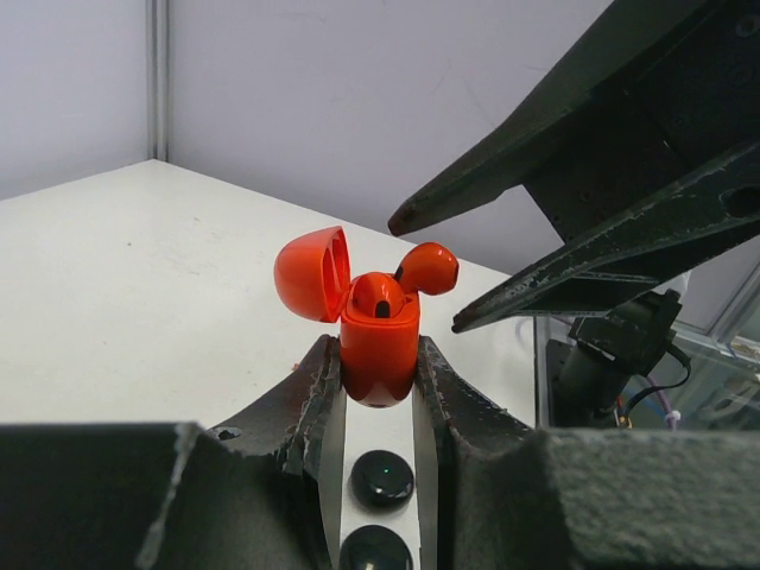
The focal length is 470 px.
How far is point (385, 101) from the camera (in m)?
0.736
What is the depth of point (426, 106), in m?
0.723
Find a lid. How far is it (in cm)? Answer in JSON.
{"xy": [312, 270], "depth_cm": 11.5}
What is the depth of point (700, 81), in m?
0.136
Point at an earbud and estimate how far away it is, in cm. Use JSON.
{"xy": [378, 293], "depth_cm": 11.7}
